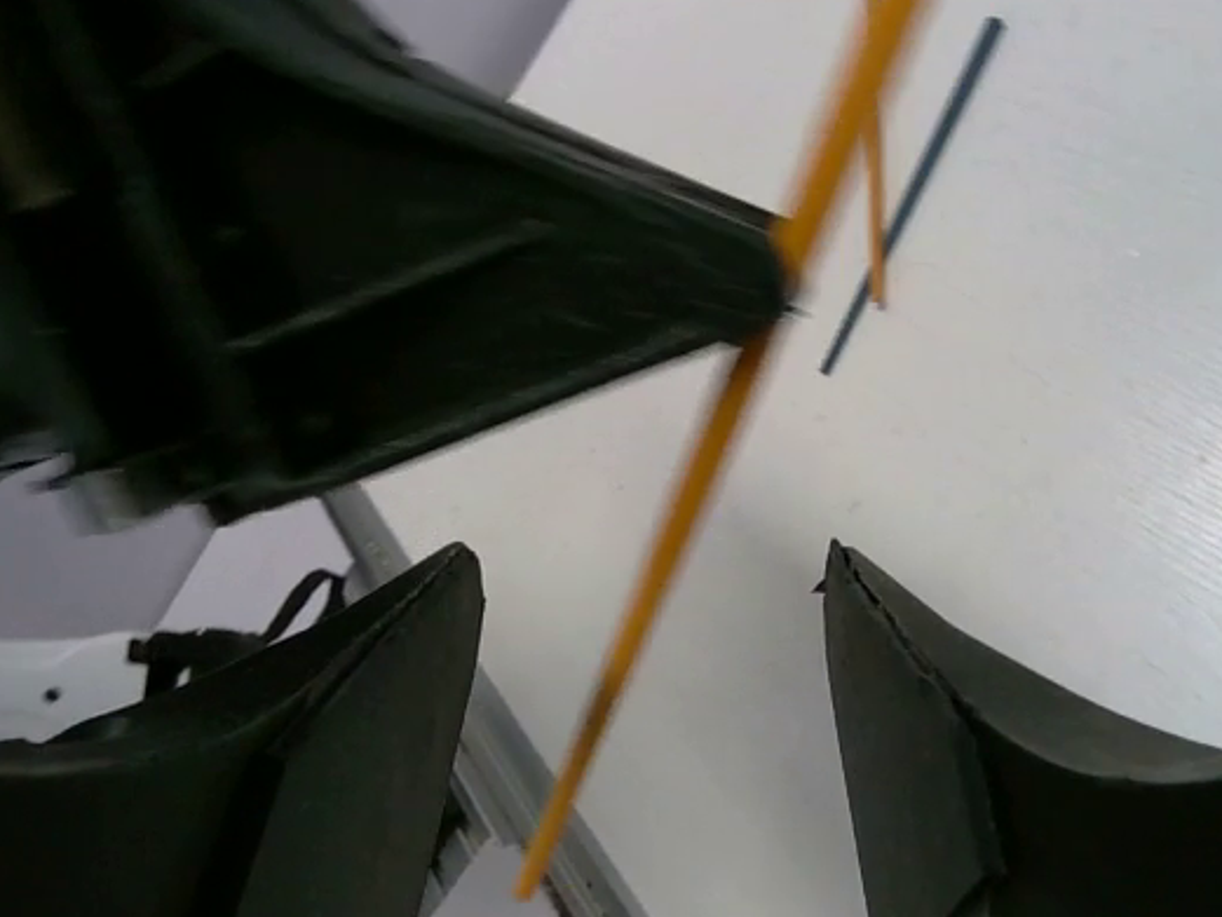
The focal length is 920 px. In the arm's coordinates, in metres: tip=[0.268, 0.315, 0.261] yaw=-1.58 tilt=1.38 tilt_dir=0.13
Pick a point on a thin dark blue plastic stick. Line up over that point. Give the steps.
Thin dark blue plastic stick: pixel (995, 24)
Spot straight below the gripper: (1081, 749)
Gap right in the picture ≈ 0.024 m (measured parallel to the ground, though from here the point appears left of the landing spot)
Gap up in the picture ≈ 0.331 m
Picture right, in the arm's axes = (cos(yaw), sin(yaw)) = (cos(-1.58), sin(-1.58)) = (-0.009, -1.000)
Picture up, in the arm's axes = (-sin(yaw), cos(yaw)) = (1.000, -0.009)
Move = gap right × picture right + gap up × picture up = 0.024 × (-0.009, -1.000) + 0.331 × (1.000, -0.009) = (0.331, -0.027) m
Target = tip + move = (0.268, 0.315) + (0.331, -0.027) = (0.599, 0.288) m
Length of the move = √(0.331² + (-0.027)²) = 0.332 m
Lined up before moving (within 0.02 m)? 0.332 ≥ 0.02, so no
